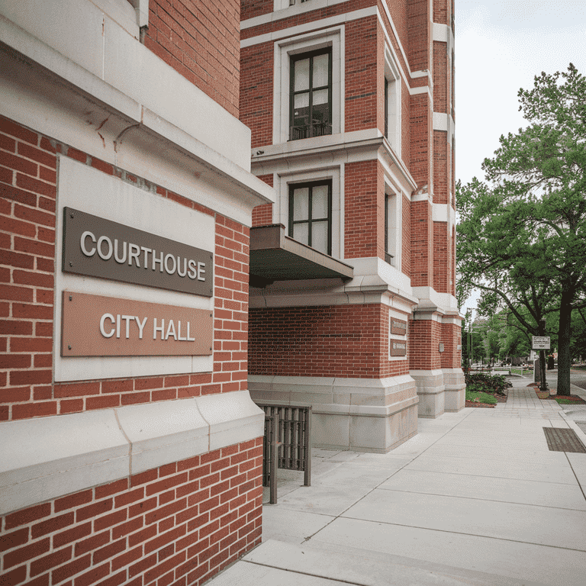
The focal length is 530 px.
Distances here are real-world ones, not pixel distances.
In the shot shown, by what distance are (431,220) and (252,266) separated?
28.7 feet

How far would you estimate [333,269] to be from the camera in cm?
970

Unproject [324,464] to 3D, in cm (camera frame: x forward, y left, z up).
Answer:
(902, -54, -294)

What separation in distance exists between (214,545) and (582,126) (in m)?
26.1

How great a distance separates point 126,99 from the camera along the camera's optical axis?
3230mm

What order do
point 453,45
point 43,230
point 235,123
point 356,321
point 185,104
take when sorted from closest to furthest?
point 43,230 < point 185,104 < point 235,123 < point 356,321 < point 453,45

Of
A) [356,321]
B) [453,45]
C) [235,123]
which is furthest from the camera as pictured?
[453,45]

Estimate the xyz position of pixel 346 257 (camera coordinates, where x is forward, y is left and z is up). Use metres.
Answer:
(11.02, -1.13, 0.74)

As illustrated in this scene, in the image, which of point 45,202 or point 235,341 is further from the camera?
point 235,341

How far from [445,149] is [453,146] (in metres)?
3.09

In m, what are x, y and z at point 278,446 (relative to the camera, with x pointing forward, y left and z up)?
(7.14, 0.20, -2.09)

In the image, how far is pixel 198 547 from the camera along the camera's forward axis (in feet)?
13.0

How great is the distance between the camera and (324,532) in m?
5.53

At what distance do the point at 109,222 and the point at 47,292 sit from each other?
66 centimetres

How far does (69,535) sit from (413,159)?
50.1 ft

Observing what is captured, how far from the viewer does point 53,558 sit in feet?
9.14

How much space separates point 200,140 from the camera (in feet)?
14.3

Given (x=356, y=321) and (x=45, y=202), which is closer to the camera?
(x=45, y=202)

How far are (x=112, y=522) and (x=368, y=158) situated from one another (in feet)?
30.5

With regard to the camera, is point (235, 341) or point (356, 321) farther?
point (356, 321)

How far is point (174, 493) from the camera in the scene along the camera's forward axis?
3.74 metres

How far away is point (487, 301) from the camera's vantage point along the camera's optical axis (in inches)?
1172

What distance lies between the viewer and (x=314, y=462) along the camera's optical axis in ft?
29.9
